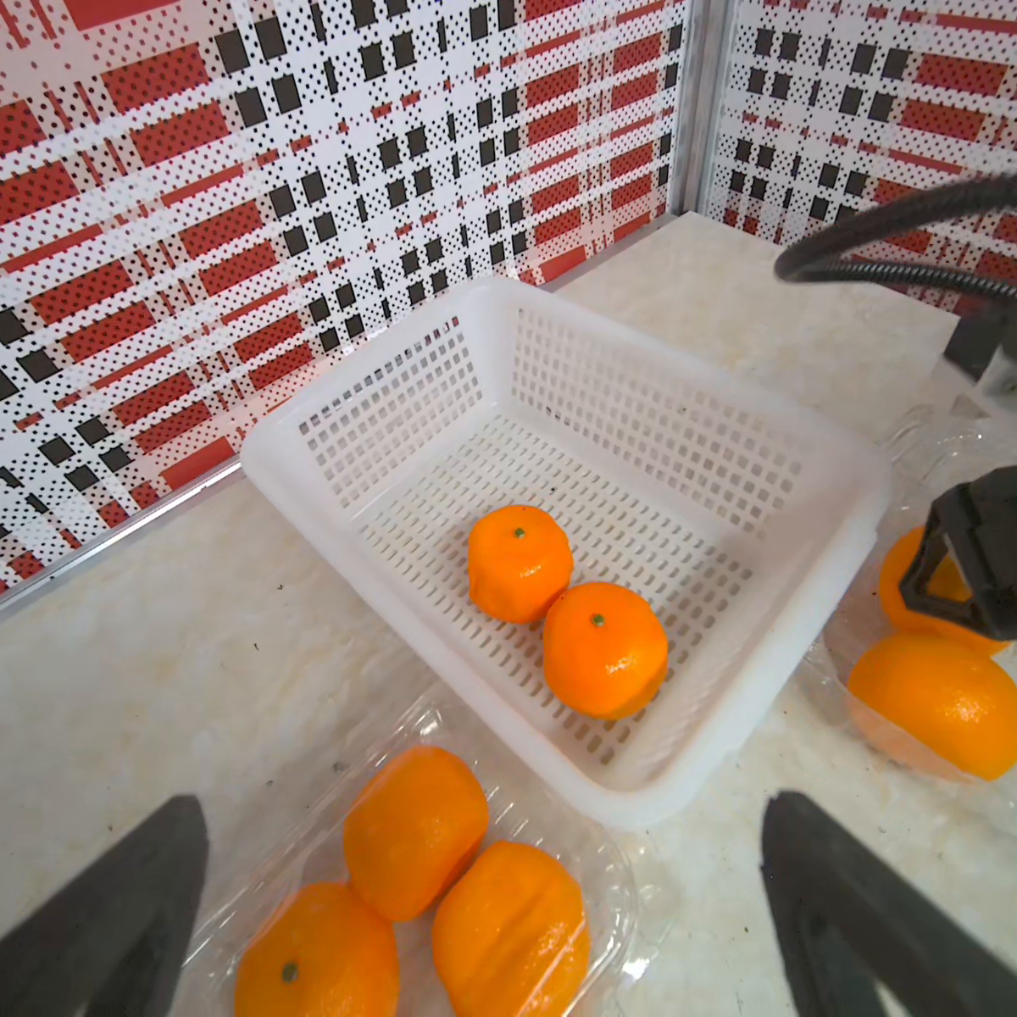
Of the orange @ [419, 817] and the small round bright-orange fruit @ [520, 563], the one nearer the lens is the orange.
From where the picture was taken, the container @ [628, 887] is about 304 millimetres away.
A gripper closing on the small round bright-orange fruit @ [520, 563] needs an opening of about 68 millimetres.
